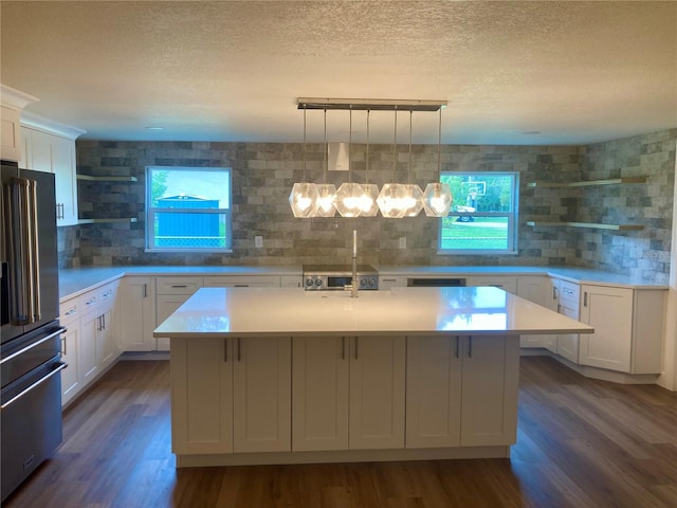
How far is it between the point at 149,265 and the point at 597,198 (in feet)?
15.8

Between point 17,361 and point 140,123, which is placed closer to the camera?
point 17,361

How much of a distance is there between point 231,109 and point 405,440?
2.45 meters

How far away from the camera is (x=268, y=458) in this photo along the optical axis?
2998 millimetres

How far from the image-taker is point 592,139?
5.00 meters

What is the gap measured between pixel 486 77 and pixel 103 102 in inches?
93.6

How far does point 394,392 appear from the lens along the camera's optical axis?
3.01 metres

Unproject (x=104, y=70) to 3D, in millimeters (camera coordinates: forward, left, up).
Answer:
(2521, 1154, 904)

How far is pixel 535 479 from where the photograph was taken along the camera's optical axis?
111 inches

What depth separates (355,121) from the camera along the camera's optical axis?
406 cm

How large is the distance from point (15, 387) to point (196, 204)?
3215 mm

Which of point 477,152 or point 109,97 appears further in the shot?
point 477,152

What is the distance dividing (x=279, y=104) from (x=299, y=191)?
0.68 meters

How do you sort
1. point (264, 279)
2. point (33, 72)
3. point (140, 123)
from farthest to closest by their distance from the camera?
point (264, 279) > point (140, 123) > point (33, 72)

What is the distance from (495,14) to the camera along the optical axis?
180 centimetres

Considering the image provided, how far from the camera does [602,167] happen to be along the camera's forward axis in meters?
5.28

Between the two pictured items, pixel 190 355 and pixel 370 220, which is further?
pixel 370 220

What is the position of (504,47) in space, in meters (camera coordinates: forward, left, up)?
(2.15, -0.70, 0.87)

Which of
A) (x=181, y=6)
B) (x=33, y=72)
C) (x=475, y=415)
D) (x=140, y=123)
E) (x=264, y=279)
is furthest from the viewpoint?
(x=264, y=279)

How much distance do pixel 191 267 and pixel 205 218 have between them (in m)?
0.57

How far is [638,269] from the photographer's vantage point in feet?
15.6

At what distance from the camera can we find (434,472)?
2.93 meters

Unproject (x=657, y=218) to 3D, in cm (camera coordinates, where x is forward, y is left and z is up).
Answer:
(452, -282, 31)
